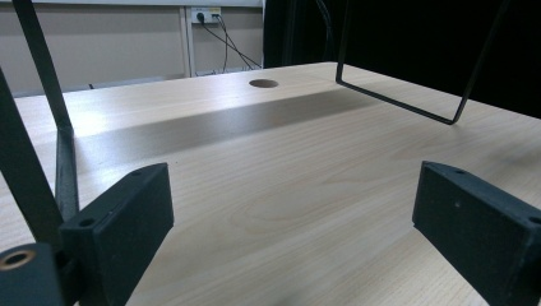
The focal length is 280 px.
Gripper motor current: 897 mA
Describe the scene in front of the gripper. A pale wood-grain tabletop fills most of the view, with a dark gripper jaw on each side. Thin dark metal frames stand on the table at the left and upper right. Behind the table there is a light wall with a socket and some cables, next to a black area.
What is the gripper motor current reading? 897 mA
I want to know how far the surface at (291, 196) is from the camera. Depth: 19.7 cm.
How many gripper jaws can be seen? Two
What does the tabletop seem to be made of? Light wood or wood laminate
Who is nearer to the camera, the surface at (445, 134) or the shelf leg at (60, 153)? I'd say the shelf leg at (60, 153).
